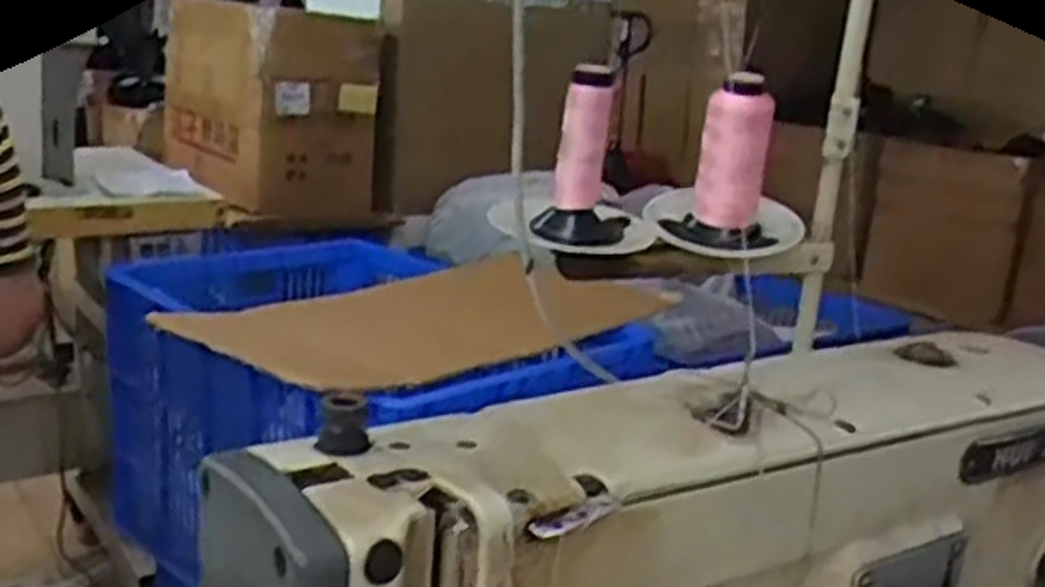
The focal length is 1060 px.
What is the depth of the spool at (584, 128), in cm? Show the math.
Endpoints: (593, 63), (574, 210)
True size ≈ 10.7 cm
Apparent size = sqrt((593 - 574)^2 + (210 - 63)^2) = 148 px
Depth = focal length * true size / apparent size = 1060 * 10.7 / 148 = 76.6 cm
